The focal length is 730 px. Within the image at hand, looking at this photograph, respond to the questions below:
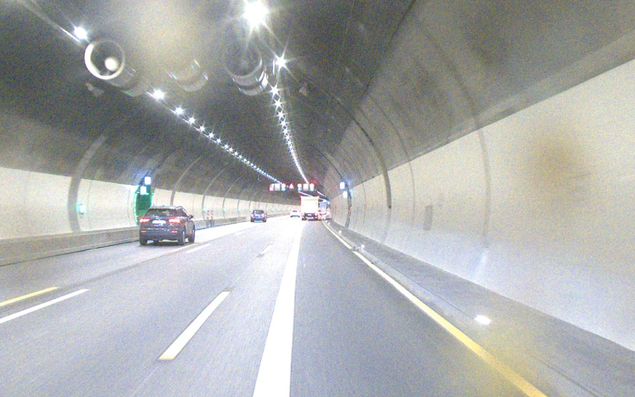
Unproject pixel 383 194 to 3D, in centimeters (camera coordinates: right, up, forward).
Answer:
(310, 18, 3439)

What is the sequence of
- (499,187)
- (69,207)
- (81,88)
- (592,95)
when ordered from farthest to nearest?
(69,207) > (81,88) > (499,187) > (592,95)

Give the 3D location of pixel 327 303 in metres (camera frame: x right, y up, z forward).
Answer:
(0.18, -1.72, 12.47)

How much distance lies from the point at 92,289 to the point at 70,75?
16.9 meters

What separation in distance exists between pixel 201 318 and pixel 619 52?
651cm

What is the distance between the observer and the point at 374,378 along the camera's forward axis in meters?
6.94

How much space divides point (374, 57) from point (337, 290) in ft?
25.7

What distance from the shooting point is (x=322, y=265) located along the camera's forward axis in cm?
2038

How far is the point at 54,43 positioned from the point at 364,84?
1105cm

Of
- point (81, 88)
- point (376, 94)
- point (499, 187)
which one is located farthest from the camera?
point (81, 88)

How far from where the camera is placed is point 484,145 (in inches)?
585

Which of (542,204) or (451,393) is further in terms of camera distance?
(542,204)

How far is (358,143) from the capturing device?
36.4 m

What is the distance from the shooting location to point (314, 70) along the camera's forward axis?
92.9 ft

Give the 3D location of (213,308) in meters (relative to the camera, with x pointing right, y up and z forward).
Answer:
(-1.68, -1.70, 11.72)

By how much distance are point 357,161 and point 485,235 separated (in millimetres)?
26964

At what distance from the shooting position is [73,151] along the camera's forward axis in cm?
3804

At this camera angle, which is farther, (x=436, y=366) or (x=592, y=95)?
(x=592, y=95)

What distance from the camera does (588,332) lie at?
28.5 ft

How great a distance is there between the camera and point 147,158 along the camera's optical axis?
175 feet

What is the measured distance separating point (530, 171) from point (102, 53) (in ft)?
66.4

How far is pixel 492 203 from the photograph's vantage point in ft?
48.2

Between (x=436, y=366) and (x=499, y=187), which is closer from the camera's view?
(x=436, y=366)
